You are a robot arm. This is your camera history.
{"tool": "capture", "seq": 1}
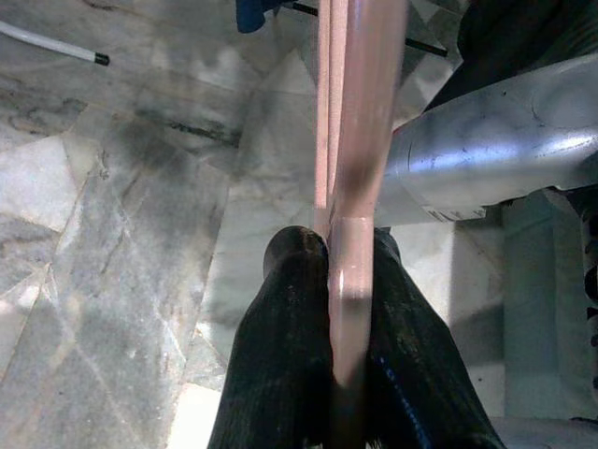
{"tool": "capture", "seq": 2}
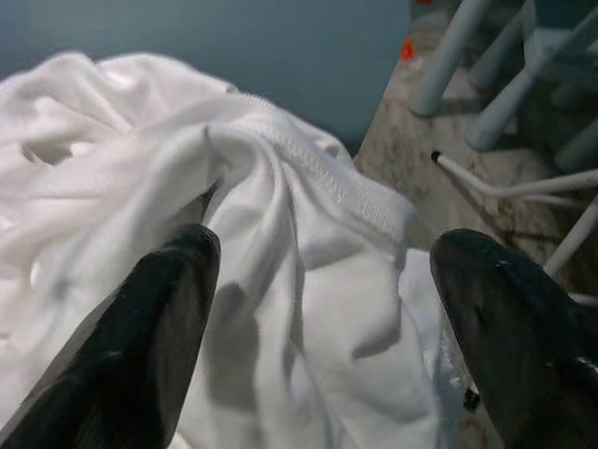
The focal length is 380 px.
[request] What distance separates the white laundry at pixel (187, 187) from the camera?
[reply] ~14.5 centimeters
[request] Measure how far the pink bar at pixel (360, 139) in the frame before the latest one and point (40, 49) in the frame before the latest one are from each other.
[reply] ~116.8 centimeters
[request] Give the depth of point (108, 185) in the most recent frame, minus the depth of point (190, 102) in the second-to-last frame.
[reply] -80.2 centimeters
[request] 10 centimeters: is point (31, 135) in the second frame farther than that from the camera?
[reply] yes
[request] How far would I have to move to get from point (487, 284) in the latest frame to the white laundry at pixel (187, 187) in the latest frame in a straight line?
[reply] ~10.9 centimeters
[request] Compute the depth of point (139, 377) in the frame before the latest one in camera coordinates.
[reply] ~72.2 centimeters
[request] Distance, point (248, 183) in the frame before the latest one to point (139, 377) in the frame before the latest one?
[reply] ~46.6 centimeters
